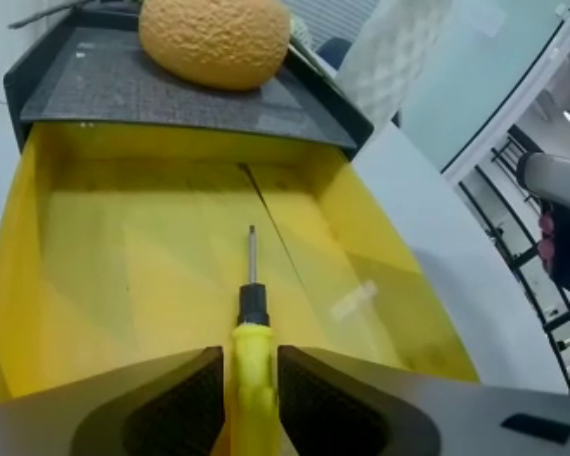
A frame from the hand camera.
### Find a black tray. Give the pixel, then the depth in centimetres.
(163, 101), 11.7 centimetres

### At which pixel can you see the open yellow container, and how far away, in centimetres?
(130, 257), 12.0 centimetres

